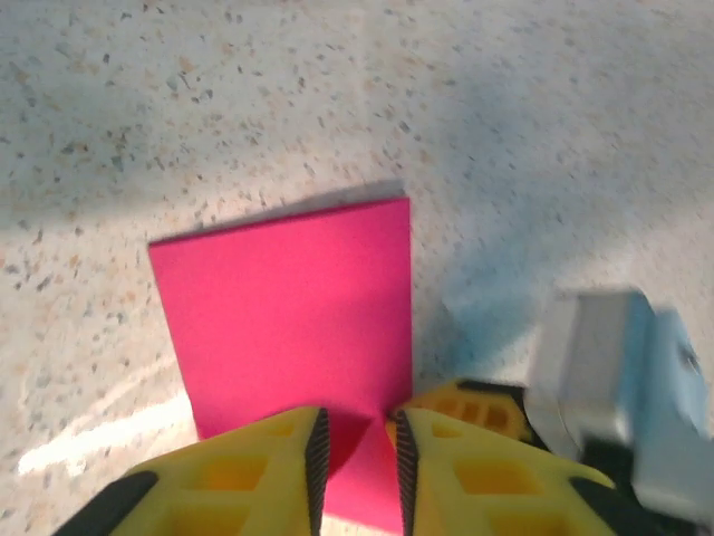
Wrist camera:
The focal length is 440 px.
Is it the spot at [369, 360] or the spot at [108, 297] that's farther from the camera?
The spot at [369, 360].

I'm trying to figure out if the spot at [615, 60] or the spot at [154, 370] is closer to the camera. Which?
The spot at [154, 370].

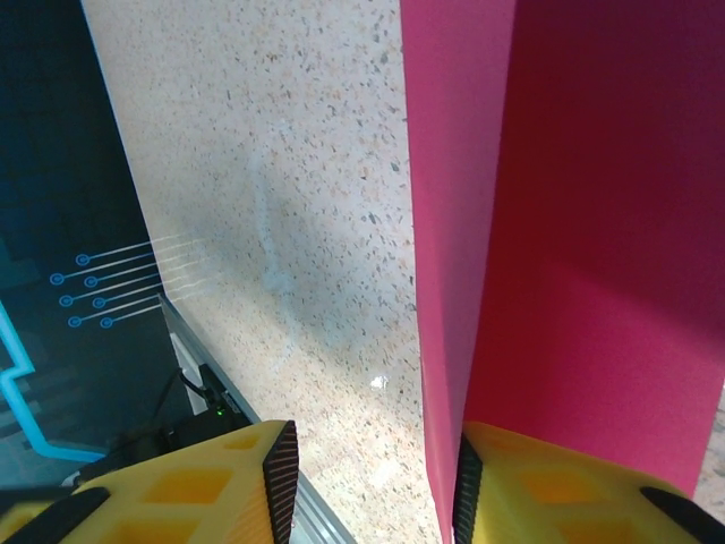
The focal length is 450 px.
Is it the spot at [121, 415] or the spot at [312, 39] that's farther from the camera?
The spot at [121, 415].

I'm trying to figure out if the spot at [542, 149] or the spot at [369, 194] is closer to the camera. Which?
The spot at [542, 149].

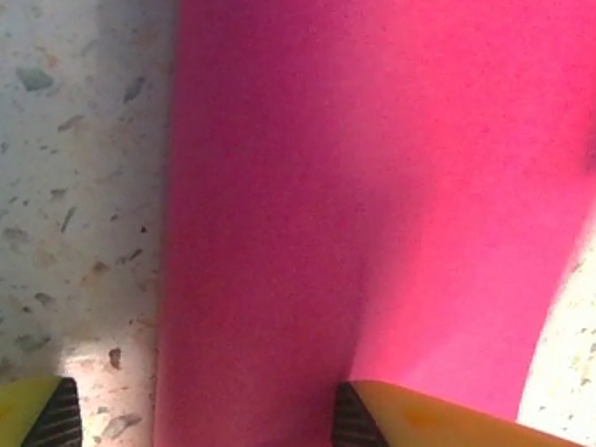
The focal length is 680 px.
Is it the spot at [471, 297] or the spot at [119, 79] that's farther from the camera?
The spot at [471, 297].

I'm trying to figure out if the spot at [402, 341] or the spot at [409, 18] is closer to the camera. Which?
The spot at [409, 18].

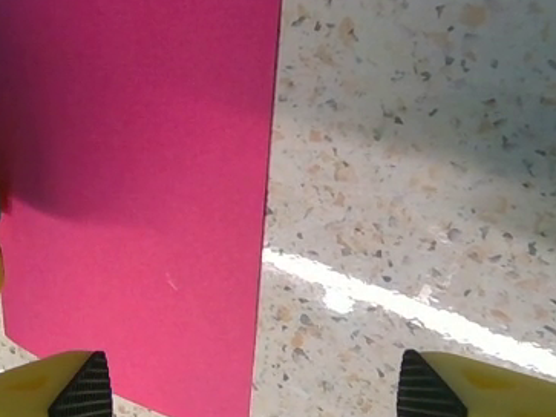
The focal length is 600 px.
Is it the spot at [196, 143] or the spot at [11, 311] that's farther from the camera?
The spot at [11, 311].

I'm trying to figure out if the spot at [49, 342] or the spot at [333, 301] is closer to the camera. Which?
The spot at [333, 301].

